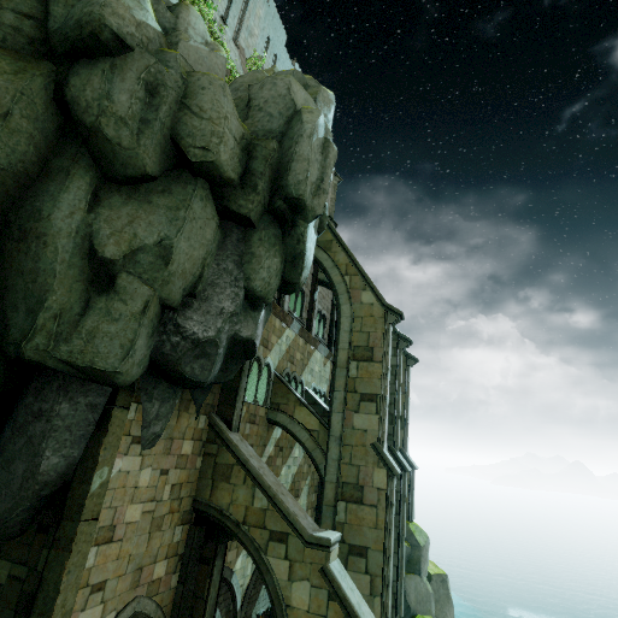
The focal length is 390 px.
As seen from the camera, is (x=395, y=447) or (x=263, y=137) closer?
(x=263, y=137)

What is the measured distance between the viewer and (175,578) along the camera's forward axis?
11.6m

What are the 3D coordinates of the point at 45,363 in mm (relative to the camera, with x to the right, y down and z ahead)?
(-5584, 1134, 8486)

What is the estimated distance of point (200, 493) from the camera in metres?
12.3

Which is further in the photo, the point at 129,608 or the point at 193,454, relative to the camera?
the point at 193,454

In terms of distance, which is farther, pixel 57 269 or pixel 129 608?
pixel 129 608

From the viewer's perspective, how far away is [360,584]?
13.7 metres

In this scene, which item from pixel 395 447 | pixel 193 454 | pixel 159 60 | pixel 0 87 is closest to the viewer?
pixel 0 87

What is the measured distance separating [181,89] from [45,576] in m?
11.5

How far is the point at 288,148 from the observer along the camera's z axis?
465 inches

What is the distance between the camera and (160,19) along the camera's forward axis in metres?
10.9

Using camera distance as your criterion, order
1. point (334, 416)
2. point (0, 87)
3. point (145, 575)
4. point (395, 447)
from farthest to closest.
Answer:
point (395, 447) > point (334, 416) > point (145, 575) > point (0, 87)

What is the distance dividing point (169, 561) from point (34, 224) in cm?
961

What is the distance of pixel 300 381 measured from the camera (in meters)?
20.5

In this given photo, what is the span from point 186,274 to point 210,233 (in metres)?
1.37

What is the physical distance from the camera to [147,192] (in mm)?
9751

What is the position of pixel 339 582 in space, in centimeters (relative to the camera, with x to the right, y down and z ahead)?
(81, 703, 1021)

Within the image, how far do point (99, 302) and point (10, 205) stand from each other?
9.52 feet

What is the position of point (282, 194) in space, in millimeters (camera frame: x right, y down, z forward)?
(-765, -3426, 11396)

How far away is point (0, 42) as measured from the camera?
9.02m

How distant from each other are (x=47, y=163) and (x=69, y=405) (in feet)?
18.6

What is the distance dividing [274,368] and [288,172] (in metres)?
9.20

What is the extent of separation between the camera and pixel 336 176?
1219 inches
